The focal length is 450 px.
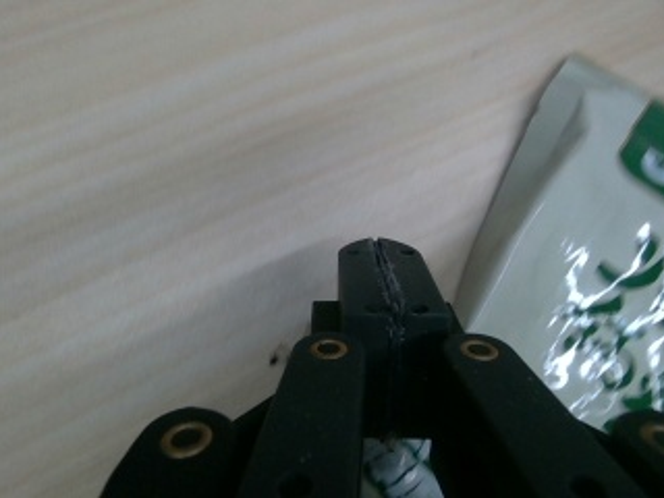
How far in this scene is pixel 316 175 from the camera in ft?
0.44

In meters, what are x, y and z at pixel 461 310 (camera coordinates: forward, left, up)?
(0.124, -0.036, -0.017)

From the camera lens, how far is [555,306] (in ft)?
0.40

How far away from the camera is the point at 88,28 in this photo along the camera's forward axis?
146mm

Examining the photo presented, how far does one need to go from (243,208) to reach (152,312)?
37 mm

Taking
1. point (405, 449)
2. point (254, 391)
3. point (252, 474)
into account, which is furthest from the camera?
point (254, 391)

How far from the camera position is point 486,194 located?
13.6 centimetres

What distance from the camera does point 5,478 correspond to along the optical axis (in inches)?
4.06

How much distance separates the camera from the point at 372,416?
0.262ft

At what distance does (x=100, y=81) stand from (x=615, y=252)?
16.1 cm

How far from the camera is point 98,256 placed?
4.78 inches

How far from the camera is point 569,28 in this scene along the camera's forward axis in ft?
0.52

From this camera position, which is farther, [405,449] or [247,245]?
[247,245]

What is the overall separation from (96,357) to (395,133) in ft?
0.34

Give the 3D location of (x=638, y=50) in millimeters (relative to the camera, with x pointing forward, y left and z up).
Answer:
(158, -109, 71)

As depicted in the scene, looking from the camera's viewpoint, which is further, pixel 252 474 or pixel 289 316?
pixel 289 316

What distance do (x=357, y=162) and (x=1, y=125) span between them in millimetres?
106

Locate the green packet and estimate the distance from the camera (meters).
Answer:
(623, 312), 0.122 meters
